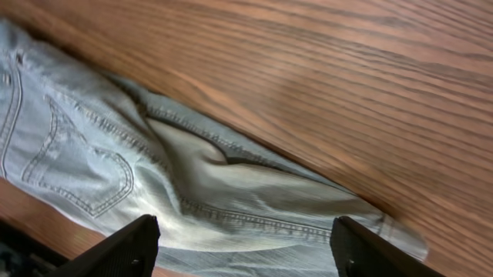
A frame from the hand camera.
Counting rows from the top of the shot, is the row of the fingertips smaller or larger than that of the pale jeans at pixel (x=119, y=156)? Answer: The row number is larger for the fingertips.
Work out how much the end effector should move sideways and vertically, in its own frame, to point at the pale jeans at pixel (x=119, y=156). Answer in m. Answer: To center the pale jeans at pixel (x=119, y=156) on the tool axis, the gripper moves 0.140 m to the left and 0.063 m down.
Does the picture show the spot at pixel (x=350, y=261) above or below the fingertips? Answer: In the picture, the spot at pixel (x=350, y=261) is below the fingertips.
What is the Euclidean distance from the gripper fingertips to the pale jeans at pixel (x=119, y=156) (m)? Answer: The gap between the jaw tips and the pale jeans at pixel (x=119, y=156) is about 0.229 m.
